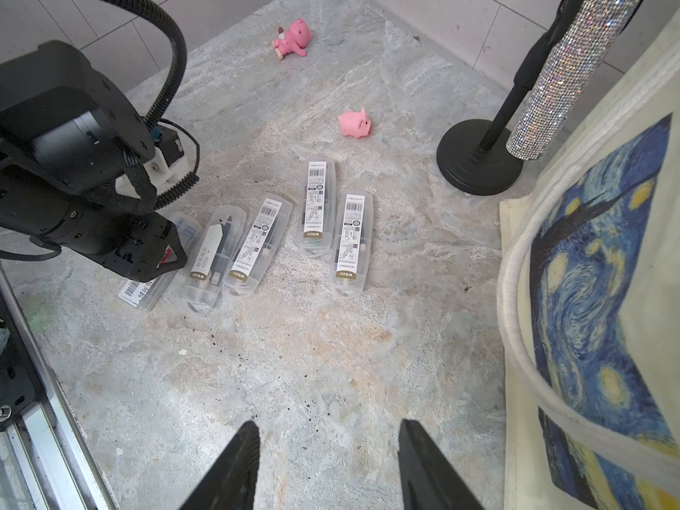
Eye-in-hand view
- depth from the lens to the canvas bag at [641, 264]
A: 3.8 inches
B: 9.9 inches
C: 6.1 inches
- C: 6.1 inches
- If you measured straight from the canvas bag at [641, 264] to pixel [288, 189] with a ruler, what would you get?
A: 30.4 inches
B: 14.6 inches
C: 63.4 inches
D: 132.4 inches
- B: 14.6 inches
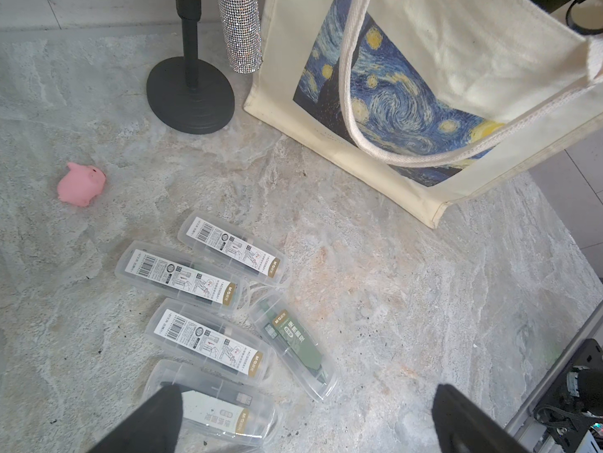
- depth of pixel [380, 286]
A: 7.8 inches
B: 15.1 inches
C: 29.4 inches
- B: 15.1 inches
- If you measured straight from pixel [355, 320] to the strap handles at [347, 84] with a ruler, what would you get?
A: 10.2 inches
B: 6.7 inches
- A: 10.2 inches
